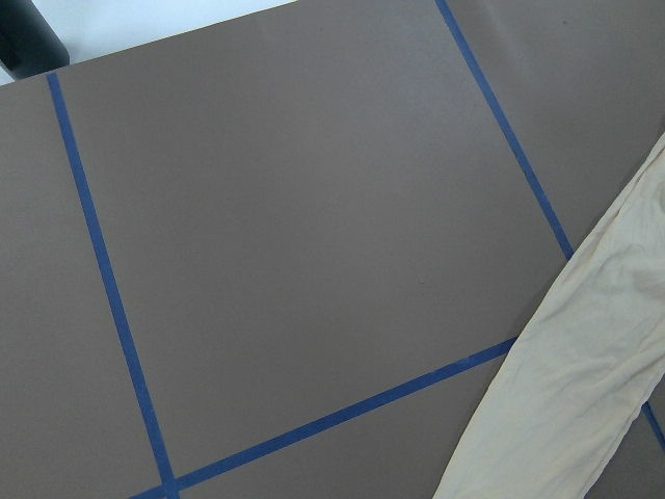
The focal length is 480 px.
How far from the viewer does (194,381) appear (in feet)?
1.331

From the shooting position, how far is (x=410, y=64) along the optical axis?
1.619 ft

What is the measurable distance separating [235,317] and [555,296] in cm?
28.8

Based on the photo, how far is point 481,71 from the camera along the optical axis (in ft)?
1.631

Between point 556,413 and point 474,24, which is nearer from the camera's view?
point 556,413

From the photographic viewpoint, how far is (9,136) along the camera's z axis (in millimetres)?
447

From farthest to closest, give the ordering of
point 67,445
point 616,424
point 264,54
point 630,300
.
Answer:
point 264,54 → point 630,300 → point 616,424 → point 67,445

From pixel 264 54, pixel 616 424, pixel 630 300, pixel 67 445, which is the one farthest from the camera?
pixel 264 54

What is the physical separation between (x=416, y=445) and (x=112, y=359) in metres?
0.264

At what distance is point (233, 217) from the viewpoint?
442 mm

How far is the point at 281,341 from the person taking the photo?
16.46 inches

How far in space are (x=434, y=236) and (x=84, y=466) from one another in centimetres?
35.3

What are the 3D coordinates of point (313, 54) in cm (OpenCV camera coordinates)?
(-2.0, -20.0, 48.9)

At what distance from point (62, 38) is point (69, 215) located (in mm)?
294

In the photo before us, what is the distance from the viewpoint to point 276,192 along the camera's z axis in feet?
1.478

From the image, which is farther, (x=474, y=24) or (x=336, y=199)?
(x=474, y=24)

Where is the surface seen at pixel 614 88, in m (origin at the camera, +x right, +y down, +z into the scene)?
(0.294, -0.171, 0.502)

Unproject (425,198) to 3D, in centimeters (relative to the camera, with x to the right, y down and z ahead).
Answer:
(8.8, -5.2, 45.9)

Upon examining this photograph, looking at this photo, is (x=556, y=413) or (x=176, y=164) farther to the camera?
(x=176, y=164)

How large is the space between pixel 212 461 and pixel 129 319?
0.451ft

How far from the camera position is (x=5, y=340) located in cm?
40.4

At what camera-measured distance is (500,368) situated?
0.421 metres

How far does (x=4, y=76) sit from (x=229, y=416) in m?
0.454
